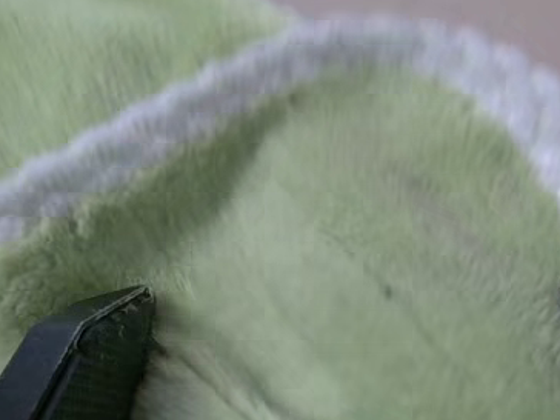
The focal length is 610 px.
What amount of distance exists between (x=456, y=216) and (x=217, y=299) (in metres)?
0.042

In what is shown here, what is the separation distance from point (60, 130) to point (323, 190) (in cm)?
4.8

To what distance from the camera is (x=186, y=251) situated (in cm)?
9.9

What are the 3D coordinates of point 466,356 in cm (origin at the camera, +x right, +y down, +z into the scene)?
(2.7, 2.1, 8.6)

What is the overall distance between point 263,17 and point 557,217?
0.071m

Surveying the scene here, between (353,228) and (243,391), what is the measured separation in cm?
3.2

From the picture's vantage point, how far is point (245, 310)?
0.309 ft

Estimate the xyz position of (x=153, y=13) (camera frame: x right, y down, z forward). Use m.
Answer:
(-0.026, -0.040, 0.130)

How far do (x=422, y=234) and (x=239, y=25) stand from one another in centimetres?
5.9

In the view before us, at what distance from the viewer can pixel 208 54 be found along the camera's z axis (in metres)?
0.122

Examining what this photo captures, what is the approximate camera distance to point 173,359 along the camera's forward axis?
91 mm

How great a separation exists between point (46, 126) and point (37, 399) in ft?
0.200

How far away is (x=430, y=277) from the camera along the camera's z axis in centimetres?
9.4

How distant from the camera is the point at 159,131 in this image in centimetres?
10.8

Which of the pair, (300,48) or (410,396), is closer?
(410,396)

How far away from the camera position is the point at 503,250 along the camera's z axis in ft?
0.318

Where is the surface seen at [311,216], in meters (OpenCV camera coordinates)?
(0.005, 0.001, 0.102)

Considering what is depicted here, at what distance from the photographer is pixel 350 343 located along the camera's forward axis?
3.50 inches

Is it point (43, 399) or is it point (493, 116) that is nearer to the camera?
point (43, 399)

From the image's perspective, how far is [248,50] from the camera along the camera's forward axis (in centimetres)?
12.3
